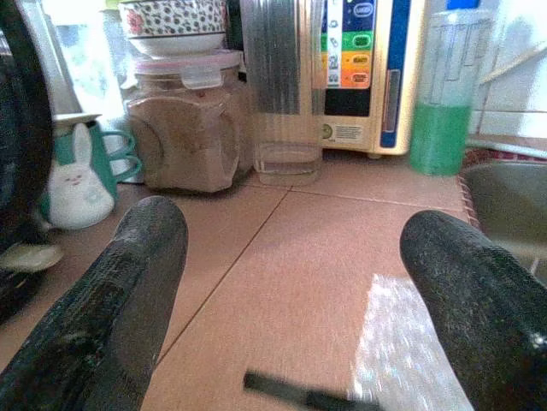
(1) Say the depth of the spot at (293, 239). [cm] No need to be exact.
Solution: 31 centimeters.
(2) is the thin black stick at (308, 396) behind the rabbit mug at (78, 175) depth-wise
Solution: Nope.
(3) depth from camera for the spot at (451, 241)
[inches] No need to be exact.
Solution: 3 inches.
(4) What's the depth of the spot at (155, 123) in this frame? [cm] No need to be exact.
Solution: 36 centimeters.
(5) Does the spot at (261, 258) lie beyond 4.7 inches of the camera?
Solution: Yep.
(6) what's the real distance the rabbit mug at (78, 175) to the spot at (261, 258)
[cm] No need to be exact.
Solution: 19 centimeters.
